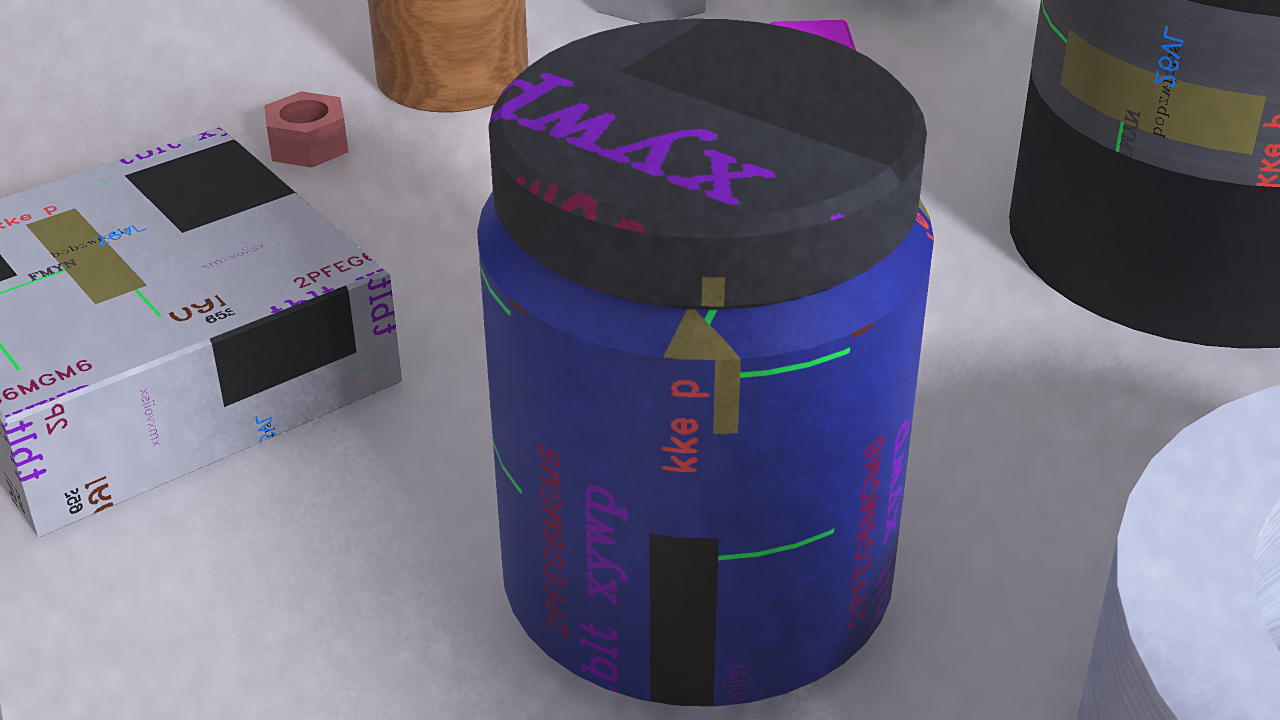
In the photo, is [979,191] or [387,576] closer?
[387,576]

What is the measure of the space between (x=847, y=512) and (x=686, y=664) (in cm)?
3.6

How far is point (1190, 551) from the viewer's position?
0.783 feet

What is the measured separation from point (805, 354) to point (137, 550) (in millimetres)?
144

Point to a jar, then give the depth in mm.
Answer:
(703, 352), 229 mm

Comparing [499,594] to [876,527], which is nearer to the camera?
[876,527]

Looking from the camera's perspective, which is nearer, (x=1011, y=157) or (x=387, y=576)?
(x=387, y=576)

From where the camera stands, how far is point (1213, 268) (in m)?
0.348

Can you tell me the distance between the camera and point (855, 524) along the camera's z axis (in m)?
0.259

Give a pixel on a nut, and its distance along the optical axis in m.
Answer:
(306, 129), 0.416 m

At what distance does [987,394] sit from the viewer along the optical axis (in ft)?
1.135

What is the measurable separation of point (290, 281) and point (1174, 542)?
176 mm

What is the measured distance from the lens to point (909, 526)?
0.314 m

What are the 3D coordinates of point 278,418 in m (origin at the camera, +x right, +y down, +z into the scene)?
(-0.072, 0.012, 0.333)

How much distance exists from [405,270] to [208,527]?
0.298 feet

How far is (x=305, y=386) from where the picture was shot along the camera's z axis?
1.094ft

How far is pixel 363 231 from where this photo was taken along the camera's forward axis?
0.397 metres

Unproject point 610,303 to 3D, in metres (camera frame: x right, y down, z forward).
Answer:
(-0.004, -0.008, 0.232)

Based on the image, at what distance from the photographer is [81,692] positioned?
11.10 inches
